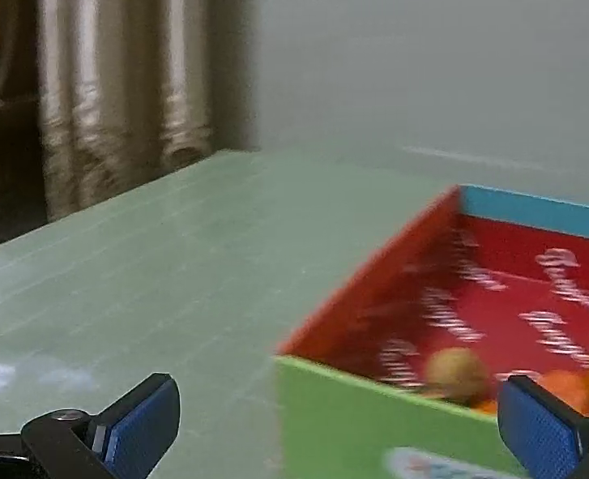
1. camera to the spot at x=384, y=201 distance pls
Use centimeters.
Somewhere near 54.1 centimeters.
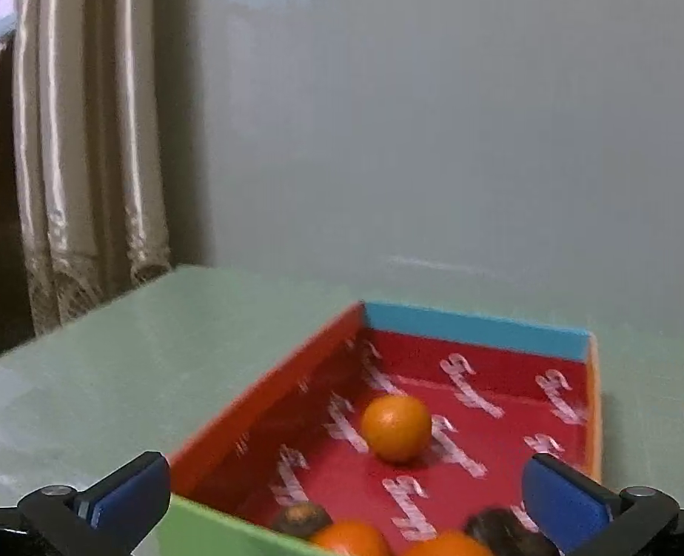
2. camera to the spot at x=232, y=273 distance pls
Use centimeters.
Somewhere near 67.9 centimeters.
